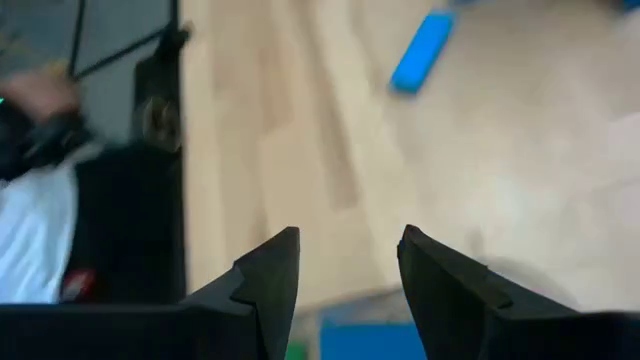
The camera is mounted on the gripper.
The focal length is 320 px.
whats the distance to the blue block at (430, 39) from the gripper fingers
a. 62 mm
b. 123 mm
c. 242 mm
c. 242 mm
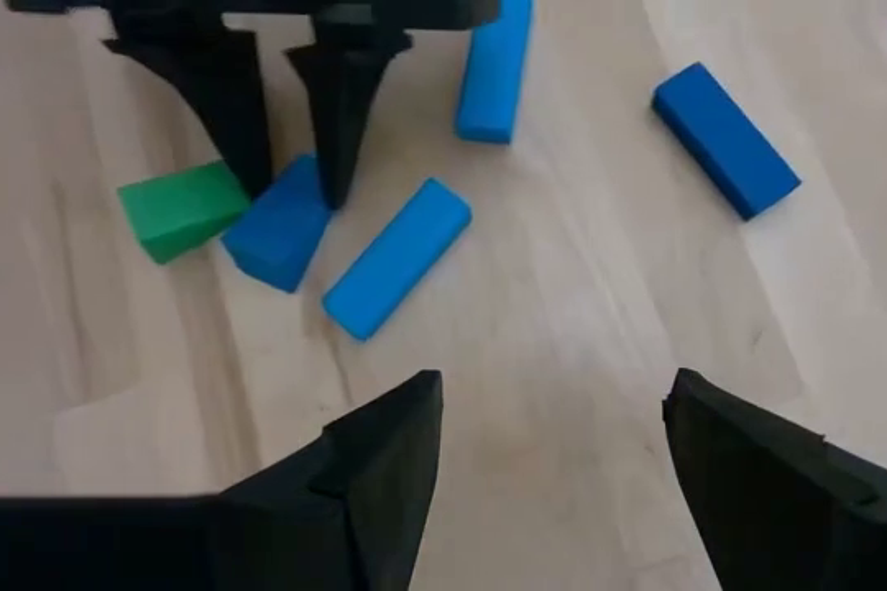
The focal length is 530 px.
whats the distance to the green block at (184, 206) from the gripper fingers
a. 130 mm
b. 216 mm
b. 216 mm
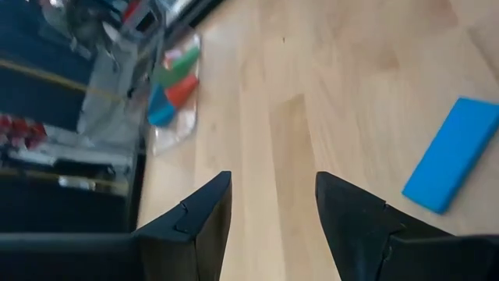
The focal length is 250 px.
whats the distance to the blue block at (468, 128) from the gripper fingers
a. 65 mm
b. 305 mm
c. 141 mm
d. 30 mm
c. 141 mm
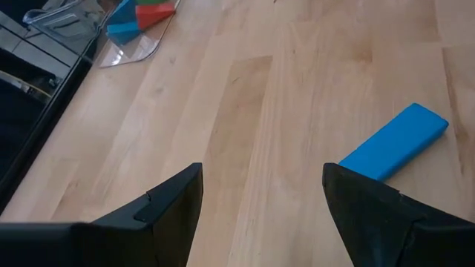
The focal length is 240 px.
whats the distance to the long blue block at (414, 129) from the gripper fingers
a. 114 mm
b. 212 mm
a. 114 mm
